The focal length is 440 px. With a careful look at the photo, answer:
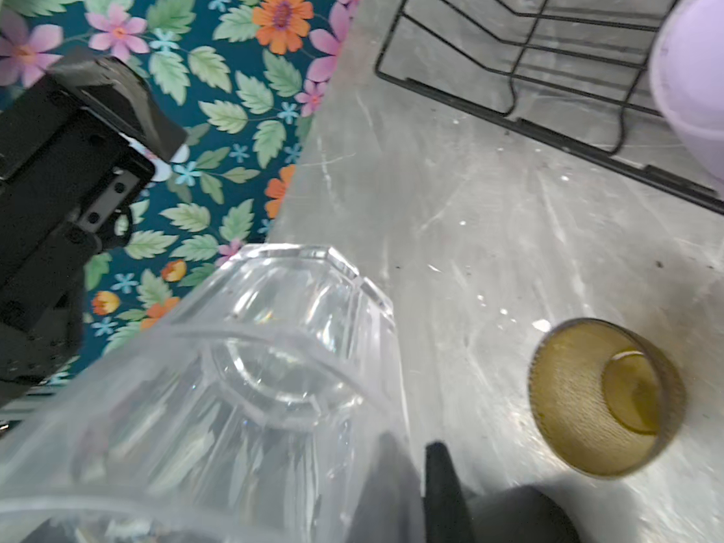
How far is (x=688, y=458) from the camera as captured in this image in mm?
252

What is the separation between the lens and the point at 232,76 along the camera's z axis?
0.67 metres

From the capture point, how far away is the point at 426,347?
42.5 centimetres

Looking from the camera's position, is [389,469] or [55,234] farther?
[55,234]

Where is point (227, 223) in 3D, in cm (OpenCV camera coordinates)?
(-22.7, -8.2, 78.2)

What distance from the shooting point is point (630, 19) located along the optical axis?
0.981 feet

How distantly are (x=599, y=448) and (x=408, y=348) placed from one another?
0.700ft

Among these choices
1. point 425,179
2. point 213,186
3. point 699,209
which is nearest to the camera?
point 699,209

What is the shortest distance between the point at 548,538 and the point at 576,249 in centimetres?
18.0

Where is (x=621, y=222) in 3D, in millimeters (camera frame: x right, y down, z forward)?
(186, -33, 293)

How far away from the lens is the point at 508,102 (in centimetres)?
38.1

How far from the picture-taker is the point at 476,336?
14.99 inches

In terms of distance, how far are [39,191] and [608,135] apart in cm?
35.9

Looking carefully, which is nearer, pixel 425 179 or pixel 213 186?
pixel 425 179

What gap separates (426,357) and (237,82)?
50.7 centimetres

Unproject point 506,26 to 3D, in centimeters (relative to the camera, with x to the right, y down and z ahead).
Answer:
(14.3, -22.6, 39.5)

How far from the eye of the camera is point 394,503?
0.08m

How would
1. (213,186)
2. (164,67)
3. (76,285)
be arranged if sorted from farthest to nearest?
(213,186) > (164,67) > (76,285)

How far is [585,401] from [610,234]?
0.11m

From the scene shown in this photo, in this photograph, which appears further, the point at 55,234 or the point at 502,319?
the point at 502,319

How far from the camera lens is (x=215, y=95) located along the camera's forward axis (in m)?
0.68

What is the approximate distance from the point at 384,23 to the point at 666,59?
49.0 centimetres

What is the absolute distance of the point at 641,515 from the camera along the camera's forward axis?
27.1 centimetres
